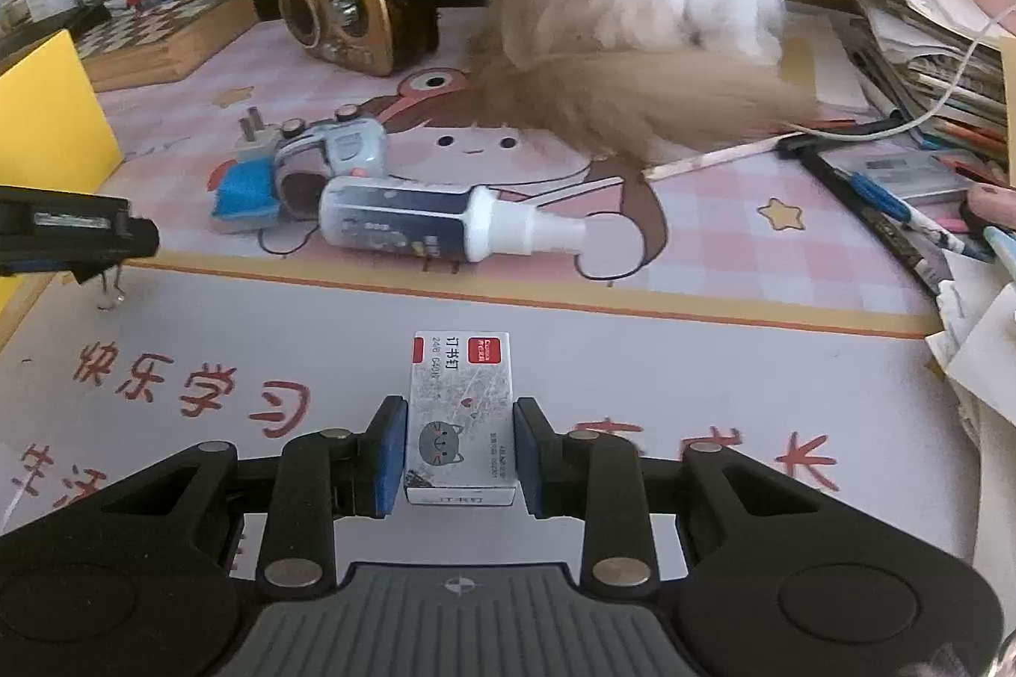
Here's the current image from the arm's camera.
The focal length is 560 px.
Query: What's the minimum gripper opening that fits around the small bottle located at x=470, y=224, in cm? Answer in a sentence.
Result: Measured across, the small bottle located at x=470, y=224 comes to 3.1 centimetres.
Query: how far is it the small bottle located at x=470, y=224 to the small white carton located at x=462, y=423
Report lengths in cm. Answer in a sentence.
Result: From the small bottle located at x=470, y=224 to the small white carton located at x=462, y=423 it is 10.9 centimetres.
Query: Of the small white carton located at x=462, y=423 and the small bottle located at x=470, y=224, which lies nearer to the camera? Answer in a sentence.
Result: Of the small white carton located at x=462, y=423 and the small bottle located at x=470, y=224, the camera is closer to the small white carton.
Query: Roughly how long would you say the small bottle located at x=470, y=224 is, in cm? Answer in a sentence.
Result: The estimated length of the small bottle located at x=470, y=224 is 11.5 centimetres.
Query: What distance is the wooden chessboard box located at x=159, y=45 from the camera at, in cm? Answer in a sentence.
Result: The depth of the wooden chessboard box located at x=159, y=45 is 44.2 centimetres.
